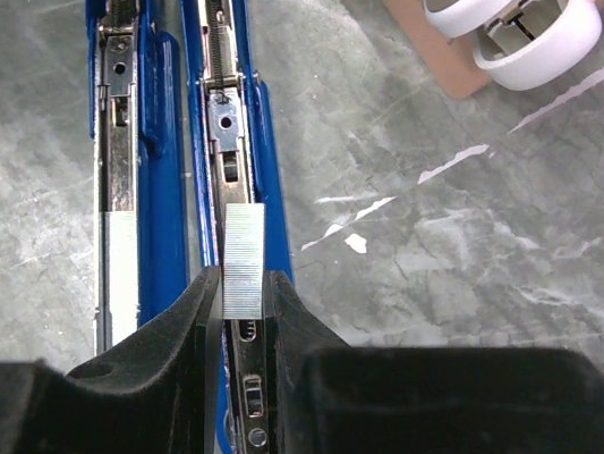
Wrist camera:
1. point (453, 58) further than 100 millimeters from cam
Yes.
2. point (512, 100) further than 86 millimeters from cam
Yes.
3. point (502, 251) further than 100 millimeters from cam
Yes.
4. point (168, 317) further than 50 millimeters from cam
Yes.
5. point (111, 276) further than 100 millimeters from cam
Yes.
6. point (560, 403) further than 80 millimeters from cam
No.
